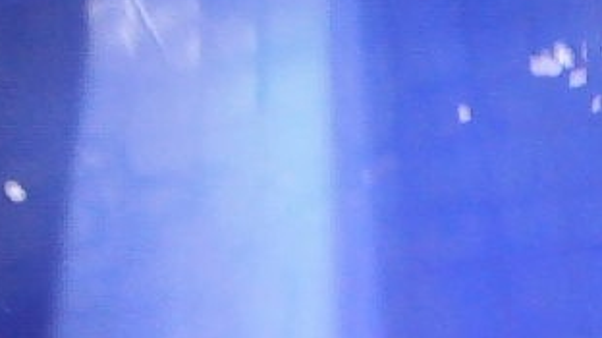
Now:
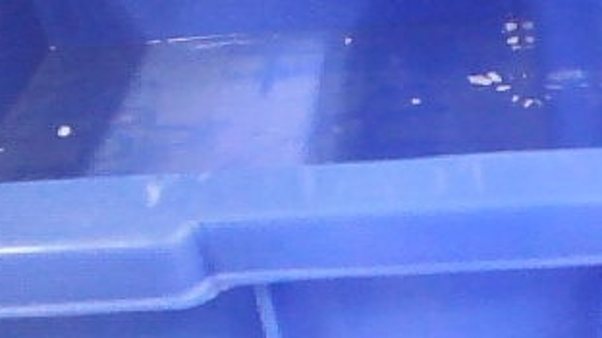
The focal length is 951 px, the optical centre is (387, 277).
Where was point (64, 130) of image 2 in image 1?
[15, 189]
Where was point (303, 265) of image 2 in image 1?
out of view
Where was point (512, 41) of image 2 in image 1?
out of view
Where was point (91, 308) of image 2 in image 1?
out of view
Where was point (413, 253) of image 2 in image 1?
out of view
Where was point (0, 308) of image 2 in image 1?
out of view
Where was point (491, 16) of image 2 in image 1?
out of view
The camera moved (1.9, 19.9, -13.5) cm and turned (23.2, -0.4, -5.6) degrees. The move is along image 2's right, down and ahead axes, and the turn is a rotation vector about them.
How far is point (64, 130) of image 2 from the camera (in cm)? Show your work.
In image 1: (15, 189)
Lens distortion: small
With the camera's turn undone = (15, 189) rotated by (-23.2, 0.4, 5.6) degrees = (0, 545)
Shift in y = 545 - 130 = 415 px
Pixels from centre = 545 - 277 = 268 px
Depth = (focal length × move down - pixels from centre × move ahead) / shift = (951 × 19.9 - 268 × (-13.5)) / 415 = (18924.9 - (-3618)) / 415 = 22542.9 / 415 = 54.3 cm
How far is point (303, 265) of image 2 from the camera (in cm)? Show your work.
In image 1: out of view, so can't triangulate
Estimated depth ≈ 17.1 cm
